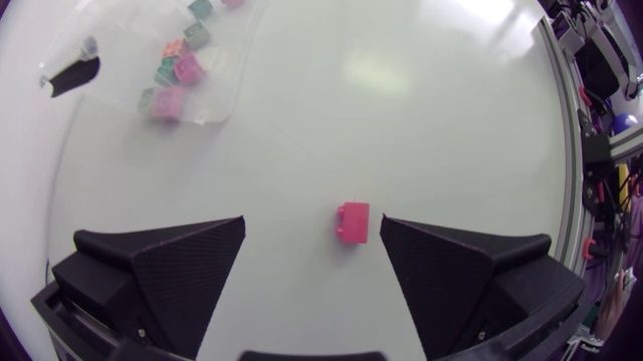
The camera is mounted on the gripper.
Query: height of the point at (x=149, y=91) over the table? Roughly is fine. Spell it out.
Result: Twenty-five millimetres.
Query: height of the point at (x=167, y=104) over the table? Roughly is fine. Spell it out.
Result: Twenty-three millimetres.
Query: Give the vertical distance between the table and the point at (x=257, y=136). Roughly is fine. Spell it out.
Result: Zero millimetres.
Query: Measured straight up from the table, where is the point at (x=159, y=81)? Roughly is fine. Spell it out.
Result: Twenty-three millimetres.
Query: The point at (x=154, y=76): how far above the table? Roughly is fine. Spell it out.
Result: Twenty-two millimetres.
